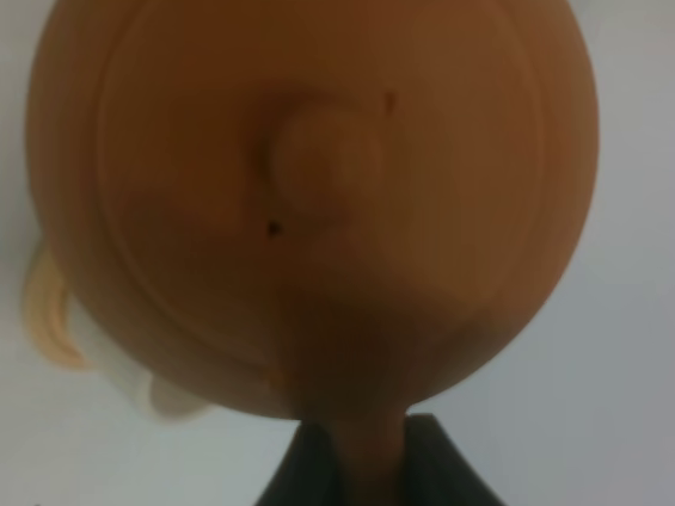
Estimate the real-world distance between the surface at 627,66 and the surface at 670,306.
roughly 13.4 centimetres
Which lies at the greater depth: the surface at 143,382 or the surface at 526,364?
the surface at 526,364
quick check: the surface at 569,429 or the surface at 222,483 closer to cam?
the surface at 222,483
